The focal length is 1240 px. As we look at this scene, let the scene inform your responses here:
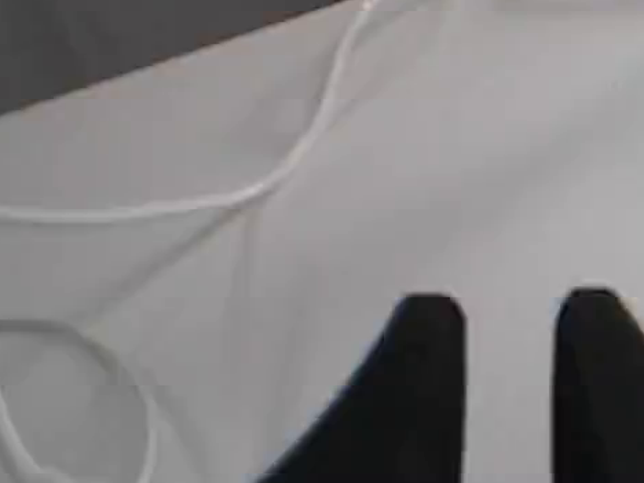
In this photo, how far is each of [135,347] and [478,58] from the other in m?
0.201

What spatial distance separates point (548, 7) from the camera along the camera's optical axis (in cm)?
58.3

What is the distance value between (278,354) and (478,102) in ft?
0.498

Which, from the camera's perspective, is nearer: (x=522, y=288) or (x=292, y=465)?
(x=292, y=465)

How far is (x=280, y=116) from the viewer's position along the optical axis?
607 millimetres

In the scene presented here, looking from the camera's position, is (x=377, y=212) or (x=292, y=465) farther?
(x=377, y=212)

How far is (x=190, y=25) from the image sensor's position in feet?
4.397

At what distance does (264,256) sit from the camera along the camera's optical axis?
517 mm

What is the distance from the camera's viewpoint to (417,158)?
0.526m

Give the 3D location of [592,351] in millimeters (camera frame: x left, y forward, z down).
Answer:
(-22, 102, 9)

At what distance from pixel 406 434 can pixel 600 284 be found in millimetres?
337

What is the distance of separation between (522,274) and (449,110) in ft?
0.421

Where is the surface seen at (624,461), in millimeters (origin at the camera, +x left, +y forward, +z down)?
(-20, 84, 15)

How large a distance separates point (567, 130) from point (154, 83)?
0.918ft

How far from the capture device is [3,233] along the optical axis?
0.623 meters

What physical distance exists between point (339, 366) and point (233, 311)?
2.66 inches

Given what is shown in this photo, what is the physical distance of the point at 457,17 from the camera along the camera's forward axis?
0.614 metres

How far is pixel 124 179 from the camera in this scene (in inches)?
24.36

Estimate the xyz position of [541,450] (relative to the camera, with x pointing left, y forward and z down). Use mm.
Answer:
(-65, 373, 62)

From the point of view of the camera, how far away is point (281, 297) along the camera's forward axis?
0.489m
